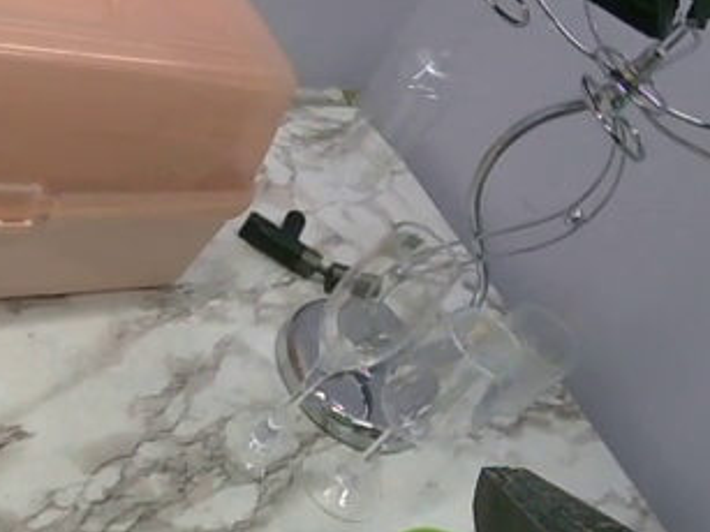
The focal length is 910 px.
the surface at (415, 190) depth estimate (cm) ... 103
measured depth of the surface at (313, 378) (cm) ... 71
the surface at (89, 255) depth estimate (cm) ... 62
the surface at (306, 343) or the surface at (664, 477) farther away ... surface at (664, 477)
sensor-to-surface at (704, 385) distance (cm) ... 86
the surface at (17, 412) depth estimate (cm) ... 57
